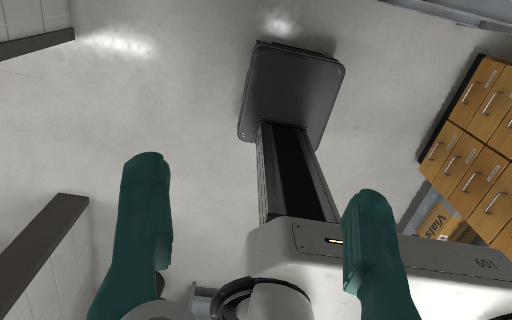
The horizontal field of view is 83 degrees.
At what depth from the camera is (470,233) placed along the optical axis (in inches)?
64.93

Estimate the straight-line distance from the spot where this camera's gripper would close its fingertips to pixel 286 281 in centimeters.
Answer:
25.7

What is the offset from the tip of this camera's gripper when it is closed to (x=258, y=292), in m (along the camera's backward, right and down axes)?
(-0.201, 0.001, 0.134)

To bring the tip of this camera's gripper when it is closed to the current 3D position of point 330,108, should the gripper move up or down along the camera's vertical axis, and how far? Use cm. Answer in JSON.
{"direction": "up", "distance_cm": 24.7}

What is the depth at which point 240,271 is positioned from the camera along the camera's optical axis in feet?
1.310

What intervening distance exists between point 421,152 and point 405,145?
119 mm

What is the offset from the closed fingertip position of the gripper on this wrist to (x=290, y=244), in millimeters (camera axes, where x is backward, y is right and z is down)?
(-226, 39, 88)

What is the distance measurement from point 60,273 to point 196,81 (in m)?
1.348

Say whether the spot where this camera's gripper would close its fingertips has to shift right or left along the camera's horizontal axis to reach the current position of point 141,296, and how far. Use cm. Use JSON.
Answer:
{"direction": "left", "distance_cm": 2.8}

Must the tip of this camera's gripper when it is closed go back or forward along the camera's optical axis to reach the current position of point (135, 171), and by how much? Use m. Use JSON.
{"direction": "back", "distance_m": 0.023}

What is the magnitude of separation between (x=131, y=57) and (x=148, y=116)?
0.309 m

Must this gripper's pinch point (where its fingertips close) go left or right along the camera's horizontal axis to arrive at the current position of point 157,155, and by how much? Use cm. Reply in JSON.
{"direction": "left", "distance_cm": 3.7}

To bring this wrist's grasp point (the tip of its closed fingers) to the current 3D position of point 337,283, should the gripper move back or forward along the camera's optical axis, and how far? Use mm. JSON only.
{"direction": "forward", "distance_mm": 224}

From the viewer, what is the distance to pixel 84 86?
1.496 meters

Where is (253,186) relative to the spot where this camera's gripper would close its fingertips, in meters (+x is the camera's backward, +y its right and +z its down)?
(-1.712, -0.018, 0.153)

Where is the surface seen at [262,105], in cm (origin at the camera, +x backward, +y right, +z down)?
(-130.9, 2.9, -24.5)

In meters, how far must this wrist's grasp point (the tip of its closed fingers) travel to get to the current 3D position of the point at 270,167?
0.888

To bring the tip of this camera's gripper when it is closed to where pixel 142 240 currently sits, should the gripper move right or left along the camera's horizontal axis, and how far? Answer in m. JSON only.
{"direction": "left", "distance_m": 0.032}

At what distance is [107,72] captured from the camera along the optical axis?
146.3 cm

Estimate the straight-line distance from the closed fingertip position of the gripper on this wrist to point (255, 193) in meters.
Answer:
1.752
